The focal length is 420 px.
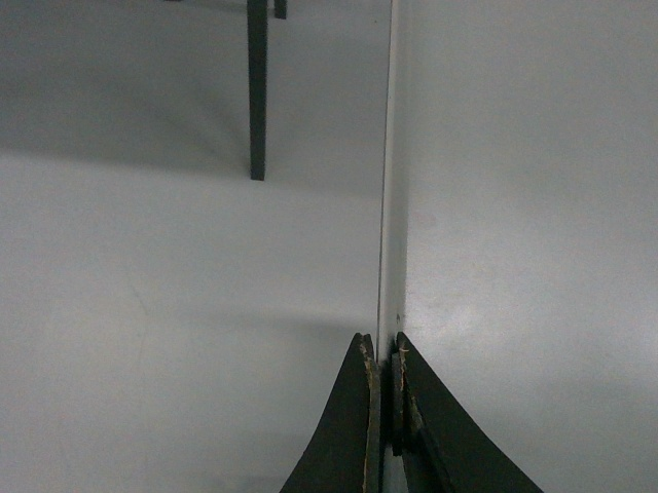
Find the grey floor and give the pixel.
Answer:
(155, 309)

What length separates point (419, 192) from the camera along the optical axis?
0.13m

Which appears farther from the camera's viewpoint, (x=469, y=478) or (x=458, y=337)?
(x=458, y=337)

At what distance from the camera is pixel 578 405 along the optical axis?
0.10m

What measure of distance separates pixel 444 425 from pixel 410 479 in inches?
0.79

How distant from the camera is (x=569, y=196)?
5.09 inches

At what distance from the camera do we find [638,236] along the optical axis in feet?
0.41

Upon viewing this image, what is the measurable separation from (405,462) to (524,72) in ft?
0.44

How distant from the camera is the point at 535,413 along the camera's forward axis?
103 millimetres

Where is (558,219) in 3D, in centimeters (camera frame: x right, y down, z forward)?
(6.7, -1.1, 12.6)

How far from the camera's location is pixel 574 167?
13.4 centimetres

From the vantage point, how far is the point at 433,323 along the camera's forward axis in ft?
0.40

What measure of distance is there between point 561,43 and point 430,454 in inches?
6.25

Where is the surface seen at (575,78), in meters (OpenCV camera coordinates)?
(0.087, -0.065, 0.152)

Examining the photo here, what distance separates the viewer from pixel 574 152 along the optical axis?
0.14 meters

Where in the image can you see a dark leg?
(258, 92)

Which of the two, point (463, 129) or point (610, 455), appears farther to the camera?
point (463, 129)

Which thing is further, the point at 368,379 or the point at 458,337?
the point at 458,337

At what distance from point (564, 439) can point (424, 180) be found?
0.258 ft
